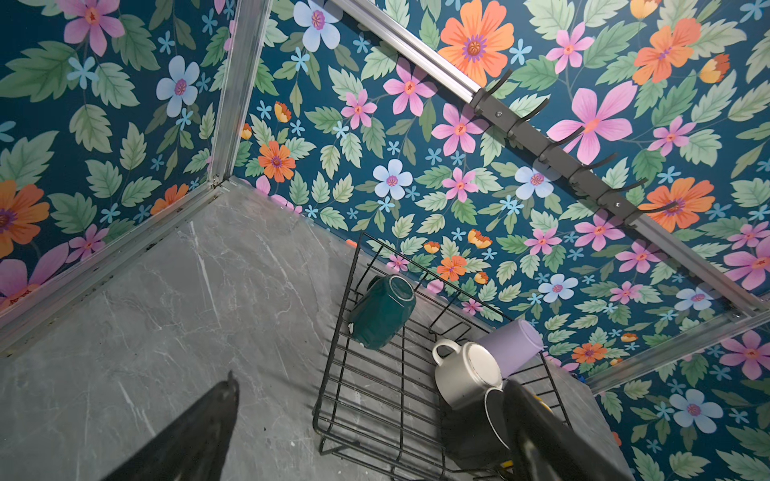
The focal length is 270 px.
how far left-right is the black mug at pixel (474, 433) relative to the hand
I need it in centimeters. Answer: Right by 15.0 cm.
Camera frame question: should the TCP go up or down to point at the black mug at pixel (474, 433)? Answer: Down.
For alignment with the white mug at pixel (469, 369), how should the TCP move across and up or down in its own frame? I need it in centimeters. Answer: Right by 16.5 cm, then down by 27.6 cm.
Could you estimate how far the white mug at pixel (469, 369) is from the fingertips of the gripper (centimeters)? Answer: Around 40.0 cm.
